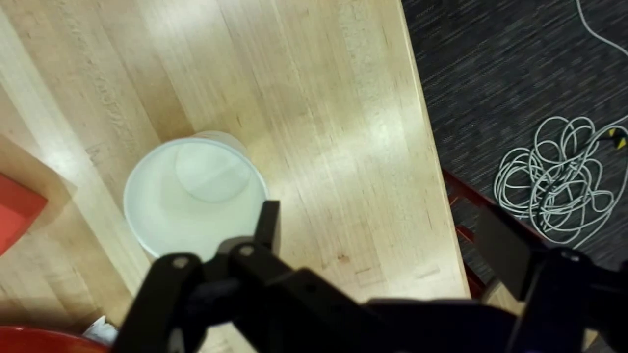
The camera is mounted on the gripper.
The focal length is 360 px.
How far from the camera would you say the surface at (x=110, y=160) is? No need to be exact. Say it as you would aloud.
Twenty-seven centimetres.
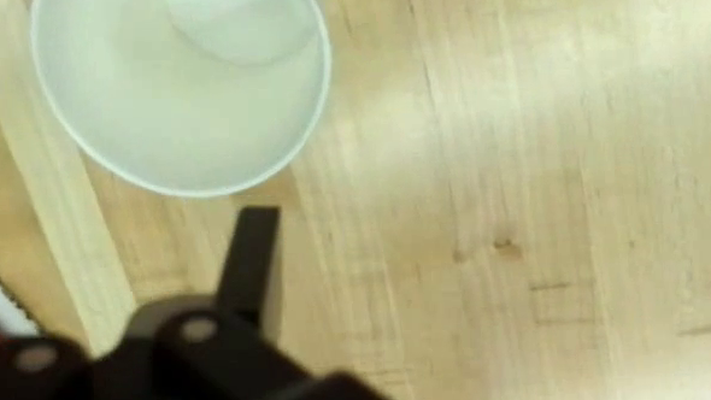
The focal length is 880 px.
How far from the camera would you say the surface at (x=501, y=356) is? No need to be exact. Say it as you would aloud.
Thirty-six centimetres.
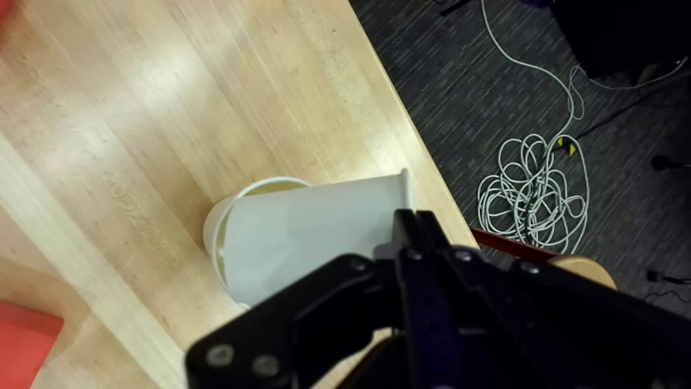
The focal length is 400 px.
How far from the camera would you say the surface at (x=169, y=148) is? No need to be exact. Say it as you would aloud.
Twenty-eight centimetres.
